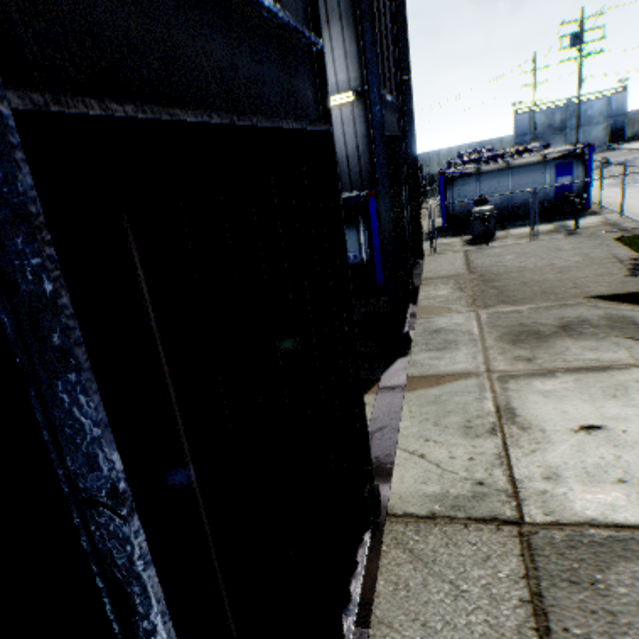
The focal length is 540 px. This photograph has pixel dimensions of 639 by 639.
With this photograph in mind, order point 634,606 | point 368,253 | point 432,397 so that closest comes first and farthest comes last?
point 634,606 → point 432,397 → point 368,253

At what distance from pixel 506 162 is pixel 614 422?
2510 centimetres

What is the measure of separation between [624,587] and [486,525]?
1.41 meters

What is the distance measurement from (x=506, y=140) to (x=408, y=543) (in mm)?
75734

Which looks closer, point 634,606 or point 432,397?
point 634,606

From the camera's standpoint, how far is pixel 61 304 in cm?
138

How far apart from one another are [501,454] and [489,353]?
406 centimetres

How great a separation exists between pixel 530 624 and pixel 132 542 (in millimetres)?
4524

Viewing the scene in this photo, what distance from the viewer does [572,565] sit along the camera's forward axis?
5.46 meters

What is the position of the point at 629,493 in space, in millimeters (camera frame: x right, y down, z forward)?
(3504, 2037, 6516)

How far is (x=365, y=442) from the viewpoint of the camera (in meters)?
6.44

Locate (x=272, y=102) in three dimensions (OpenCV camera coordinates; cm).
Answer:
(-35, -143, 389)

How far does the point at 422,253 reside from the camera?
2199 cm

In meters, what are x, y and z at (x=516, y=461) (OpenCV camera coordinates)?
(2.59, 1.93, 7.43)

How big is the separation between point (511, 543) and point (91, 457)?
551cm

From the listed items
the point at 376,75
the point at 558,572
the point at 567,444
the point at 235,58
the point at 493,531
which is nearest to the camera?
the point at 235,58

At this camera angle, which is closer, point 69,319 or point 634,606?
point 69,319

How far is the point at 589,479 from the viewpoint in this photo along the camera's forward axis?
22.5 feet

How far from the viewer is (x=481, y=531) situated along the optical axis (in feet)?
20.0

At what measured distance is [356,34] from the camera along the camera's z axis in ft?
62.8

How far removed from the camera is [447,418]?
887 centimetres

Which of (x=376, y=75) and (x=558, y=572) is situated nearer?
(x=558, y=572)

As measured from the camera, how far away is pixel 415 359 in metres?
11.7
